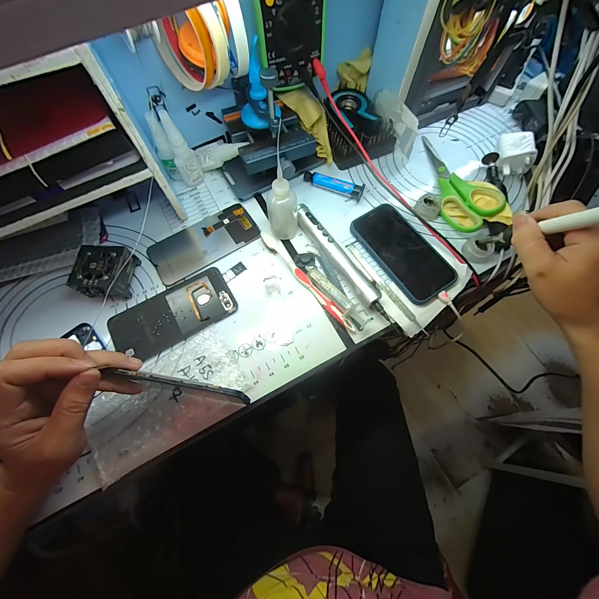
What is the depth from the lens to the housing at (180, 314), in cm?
33.8
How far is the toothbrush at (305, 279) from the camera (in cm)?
35.2
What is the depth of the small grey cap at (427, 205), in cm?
39.5
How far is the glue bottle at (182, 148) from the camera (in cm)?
37.5
